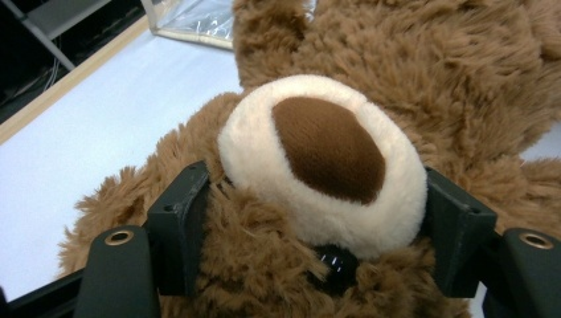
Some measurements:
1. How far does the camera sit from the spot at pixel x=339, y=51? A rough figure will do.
About 13 cm
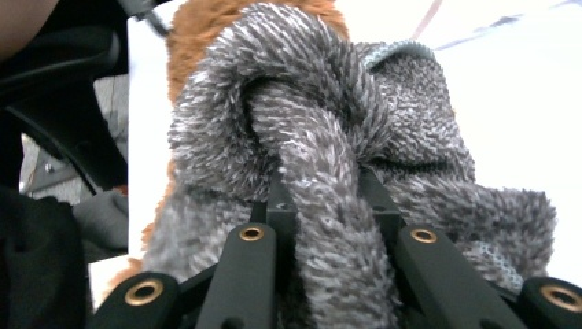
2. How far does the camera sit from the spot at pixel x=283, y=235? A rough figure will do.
About 8 cm
